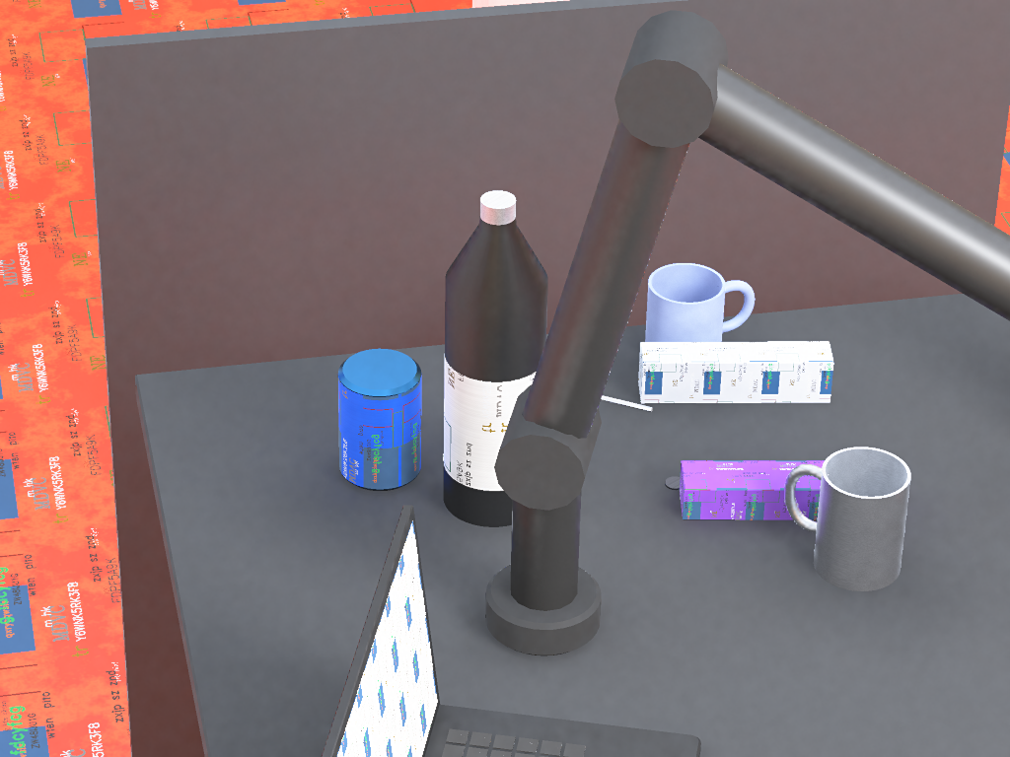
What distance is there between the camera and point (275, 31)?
304.4 cm

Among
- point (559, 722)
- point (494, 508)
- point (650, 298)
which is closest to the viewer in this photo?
point (559, 722)

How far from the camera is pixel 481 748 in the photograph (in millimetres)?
2479

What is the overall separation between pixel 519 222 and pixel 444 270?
0.307 feet

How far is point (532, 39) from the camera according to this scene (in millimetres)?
3104

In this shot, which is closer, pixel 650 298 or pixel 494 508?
pixel 494 508

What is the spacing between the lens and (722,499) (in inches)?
108.14

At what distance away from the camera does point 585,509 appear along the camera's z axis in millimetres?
2770

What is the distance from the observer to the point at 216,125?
10.121 ft

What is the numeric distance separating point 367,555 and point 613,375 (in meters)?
0.365

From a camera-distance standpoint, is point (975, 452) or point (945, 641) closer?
point (945, 641)

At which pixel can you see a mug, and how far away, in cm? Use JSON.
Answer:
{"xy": [691, 304], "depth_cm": 291.0}

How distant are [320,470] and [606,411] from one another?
28.1cm

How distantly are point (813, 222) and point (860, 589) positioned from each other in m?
0.712

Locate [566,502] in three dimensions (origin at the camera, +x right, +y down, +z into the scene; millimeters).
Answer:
(50, 100, 2509)

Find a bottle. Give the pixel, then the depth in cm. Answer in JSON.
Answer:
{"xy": [488, 356], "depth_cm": 264.4}

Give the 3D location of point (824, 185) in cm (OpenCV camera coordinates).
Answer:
(23.8, -14.4, 231.5)

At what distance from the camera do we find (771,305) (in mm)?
3346

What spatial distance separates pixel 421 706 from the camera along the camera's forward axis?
2455 mm
